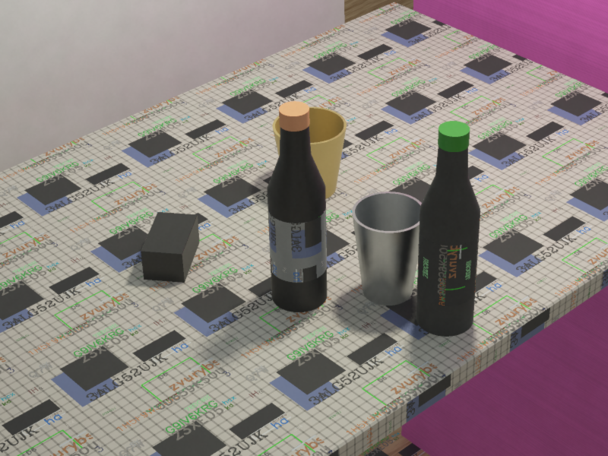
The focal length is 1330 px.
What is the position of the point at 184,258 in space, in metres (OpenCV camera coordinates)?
(-0.131, 0.034, 1.451)

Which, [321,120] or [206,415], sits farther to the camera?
[321,120]

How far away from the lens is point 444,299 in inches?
53.07

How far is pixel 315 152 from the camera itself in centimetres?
153.6

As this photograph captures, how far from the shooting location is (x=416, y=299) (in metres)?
1.428

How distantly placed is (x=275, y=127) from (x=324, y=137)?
0.073 meters

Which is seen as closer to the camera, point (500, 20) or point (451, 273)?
point (451, 273)

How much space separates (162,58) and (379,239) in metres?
0.685

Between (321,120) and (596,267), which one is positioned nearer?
(596,267)

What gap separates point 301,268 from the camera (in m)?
1.381

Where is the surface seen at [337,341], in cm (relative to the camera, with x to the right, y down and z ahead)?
(3.5, 11.7, 137.3)

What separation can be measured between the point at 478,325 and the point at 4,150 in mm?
749

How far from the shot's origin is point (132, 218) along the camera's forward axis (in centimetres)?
156.7

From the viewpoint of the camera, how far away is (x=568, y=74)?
1905 mm

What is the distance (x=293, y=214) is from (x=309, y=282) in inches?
3.49

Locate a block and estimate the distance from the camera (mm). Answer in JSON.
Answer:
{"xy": [170, 247], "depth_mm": 1450}

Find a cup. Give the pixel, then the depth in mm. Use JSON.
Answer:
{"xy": [387, 248], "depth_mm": 1367}

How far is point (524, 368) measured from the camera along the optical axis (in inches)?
88.46

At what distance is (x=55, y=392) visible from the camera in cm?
131.7
